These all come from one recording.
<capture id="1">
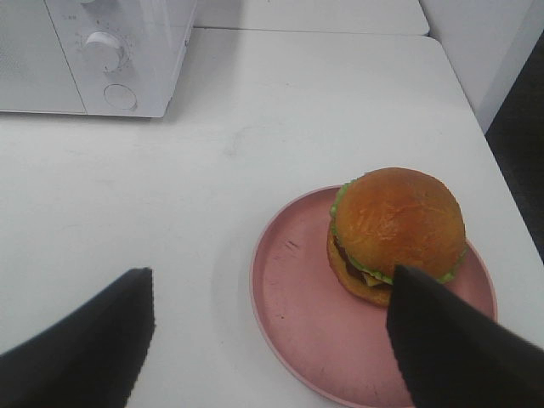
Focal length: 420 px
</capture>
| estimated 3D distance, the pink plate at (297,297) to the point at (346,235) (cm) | 7.7 |
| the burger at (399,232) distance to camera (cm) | 30.9 |
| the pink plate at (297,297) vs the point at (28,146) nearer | pink plate at (297,297) |
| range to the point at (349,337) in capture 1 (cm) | 34.3 |
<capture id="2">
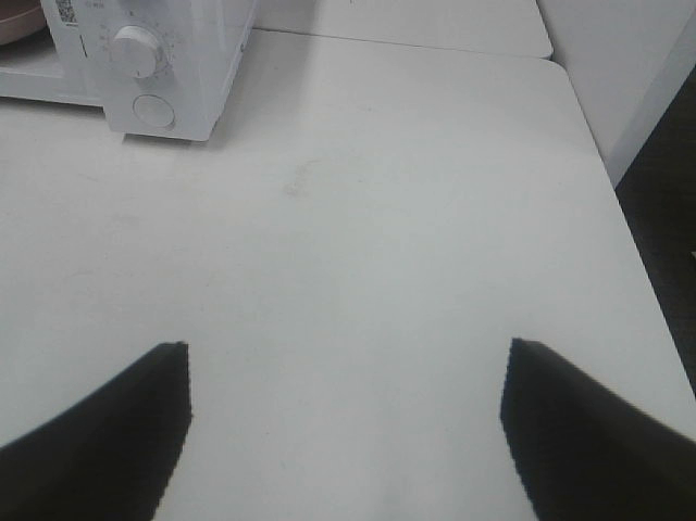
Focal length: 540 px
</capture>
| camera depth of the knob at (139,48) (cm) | 41.6 |
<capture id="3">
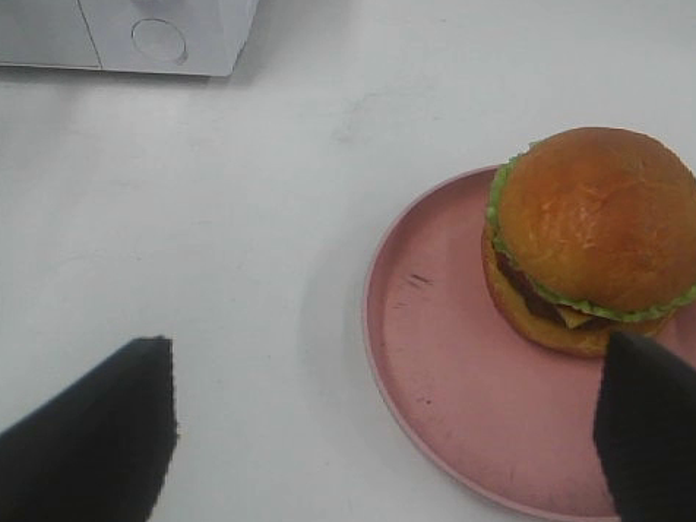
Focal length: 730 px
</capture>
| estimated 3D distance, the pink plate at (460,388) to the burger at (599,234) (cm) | 11.3 |
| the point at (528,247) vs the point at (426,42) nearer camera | point at (528,247) |
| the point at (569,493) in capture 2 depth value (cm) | 9.3 |
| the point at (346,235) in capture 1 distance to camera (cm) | 32.8 |
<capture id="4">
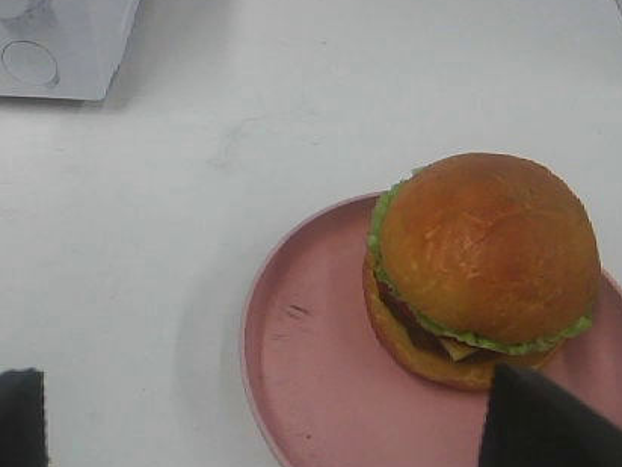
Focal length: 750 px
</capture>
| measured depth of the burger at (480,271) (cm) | 31.8 |
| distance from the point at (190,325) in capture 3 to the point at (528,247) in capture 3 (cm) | 18.8 |
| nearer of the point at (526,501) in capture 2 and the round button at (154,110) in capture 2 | point at (526,501) in capture 2 |
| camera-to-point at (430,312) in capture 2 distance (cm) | 40.9 |
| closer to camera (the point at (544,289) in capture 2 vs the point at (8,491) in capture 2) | point at (8,491) in capture 2 |
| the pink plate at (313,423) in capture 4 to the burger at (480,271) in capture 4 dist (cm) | 11.7 |
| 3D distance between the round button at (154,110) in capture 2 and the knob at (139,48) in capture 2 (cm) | 6.9 |
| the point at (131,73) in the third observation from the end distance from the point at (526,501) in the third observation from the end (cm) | 41.1 |
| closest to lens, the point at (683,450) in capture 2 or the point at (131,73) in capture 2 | point at (683,450) in capture 2 |
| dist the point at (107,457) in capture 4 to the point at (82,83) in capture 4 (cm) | 24.9 |
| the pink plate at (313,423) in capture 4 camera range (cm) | 37.1 |
